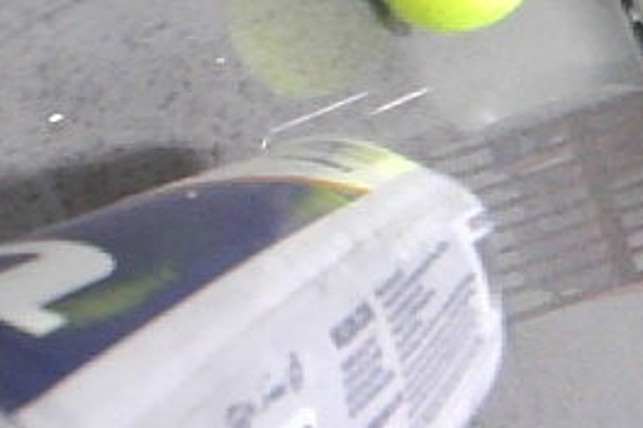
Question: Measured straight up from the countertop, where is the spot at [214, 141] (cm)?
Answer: Approx. 0.0 cm.

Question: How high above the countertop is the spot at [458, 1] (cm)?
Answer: Approx. 2.7 cm.

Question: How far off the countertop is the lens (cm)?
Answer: Approx. 15.1 cm.

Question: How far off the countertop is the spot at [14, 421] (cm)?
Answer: Approx. 8.5 cm.

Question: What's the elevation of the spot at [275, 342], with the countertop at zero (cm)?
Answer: Approx. 8.2 cm.

